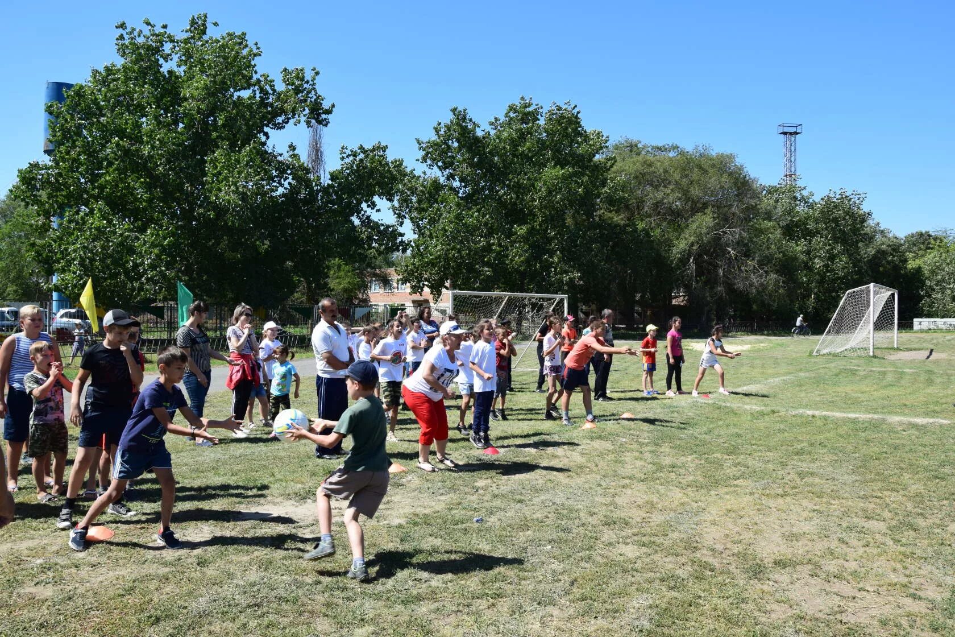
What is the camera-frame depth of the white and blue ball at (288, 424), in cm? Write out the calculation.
Opposite edges: (273, 432), (307, 417)
Real size parallel to the image plane ~ 27.9 cm
Size in pixels = sqrt((307 - 273)**2 + (432 - 417)**2) = 37 px
Focal length ~ 700 px
Distance = focal length * real size / size in pixels = 700 * 27.9 / 37 = 527.8 cm
